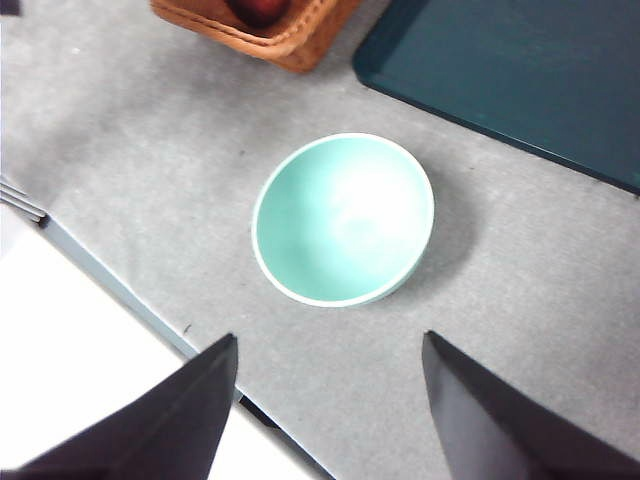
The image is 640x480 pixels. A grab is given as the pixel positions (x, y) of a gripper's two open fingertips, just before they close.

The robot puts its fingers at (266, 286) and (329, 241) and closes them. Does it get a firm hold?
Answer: Yes

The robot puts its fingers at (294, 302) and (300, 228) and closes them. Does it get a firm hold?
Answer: No

